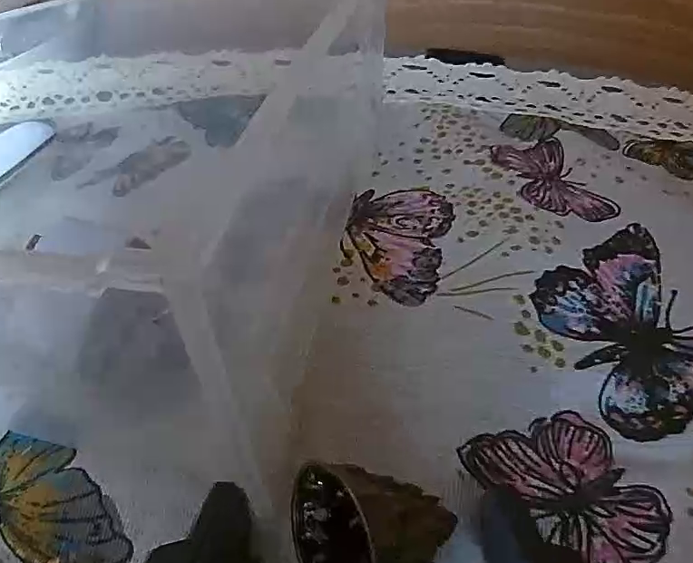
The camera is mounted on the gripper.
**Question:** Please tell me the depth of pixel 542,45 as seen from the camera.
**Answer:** 11.8 in

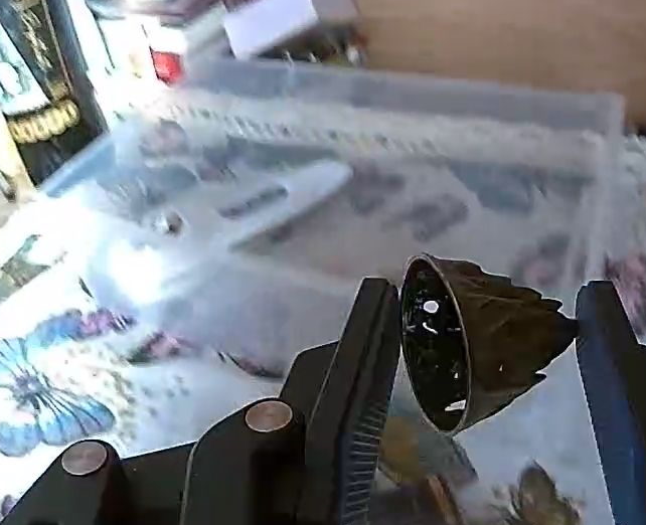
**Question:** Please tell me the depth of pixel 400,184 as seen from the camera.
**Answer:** 14.5 in

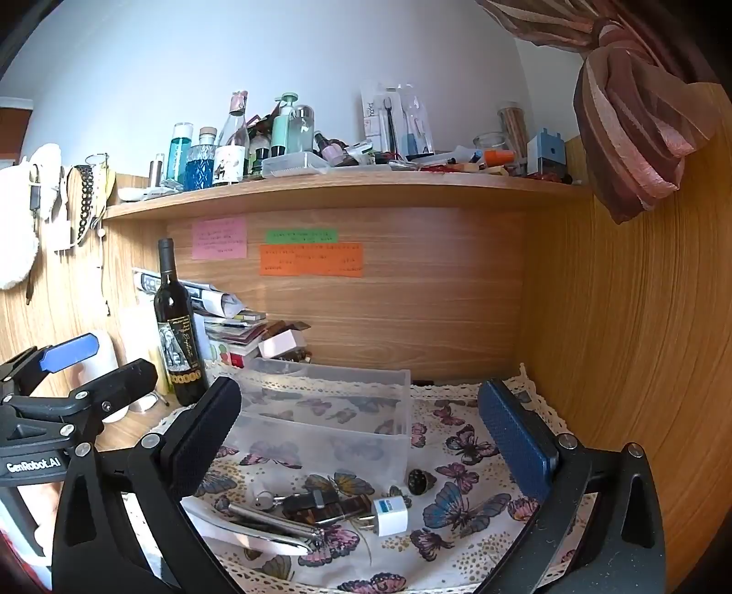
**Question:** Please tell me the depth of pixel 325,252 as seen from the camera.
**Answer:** 20.4 in

